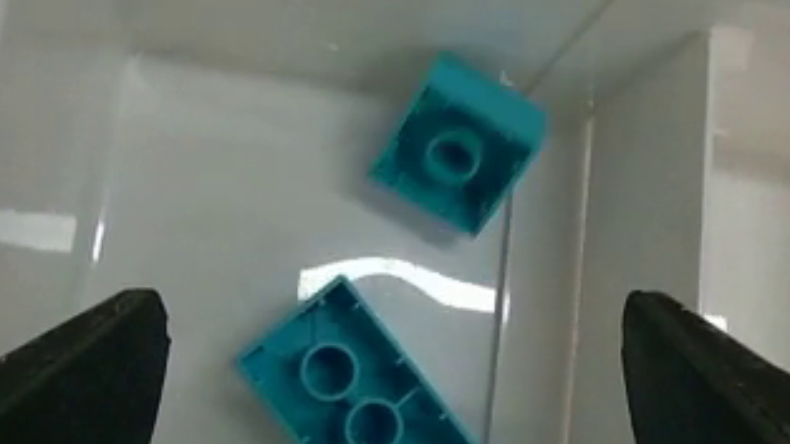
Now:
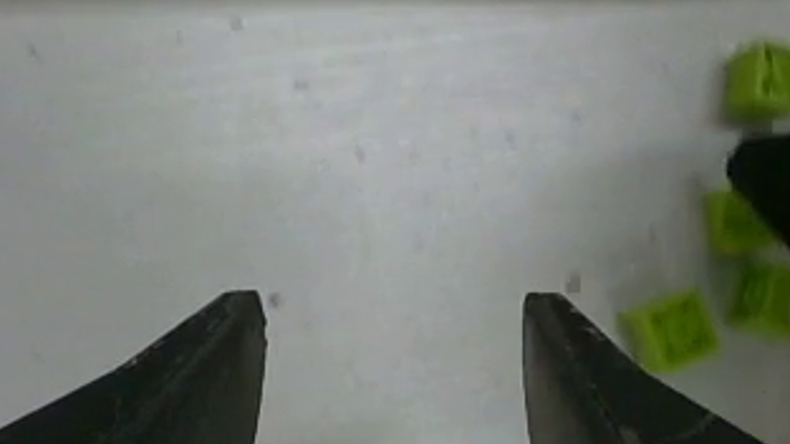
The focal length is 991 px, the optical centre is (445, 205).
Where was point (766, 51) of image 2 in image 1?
out of view
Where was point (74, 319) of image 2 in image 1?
out of view
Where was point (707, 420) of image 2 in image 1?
on the gripper
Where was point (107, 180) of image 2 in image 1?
out of view
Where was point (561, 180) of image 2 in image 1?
out of view
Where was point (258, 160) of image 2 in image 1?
out of view
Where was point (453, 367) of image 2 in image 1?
out of view
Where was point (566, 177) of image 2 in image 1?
out of view
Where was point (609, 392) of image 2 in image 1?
on the gripper
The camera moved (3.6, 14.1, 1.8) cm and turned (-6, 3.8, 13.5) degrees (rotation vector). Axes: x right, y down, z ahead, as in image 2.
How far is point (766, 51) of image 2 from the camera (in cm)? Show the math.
Same point in image 1: out of view, so can't triangulate
Depth: about 24.6 cm
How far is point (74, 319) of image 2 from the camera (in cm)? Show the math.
Same point in image 1: out of view, so can't triangulate
Depth: about 20.2 cm
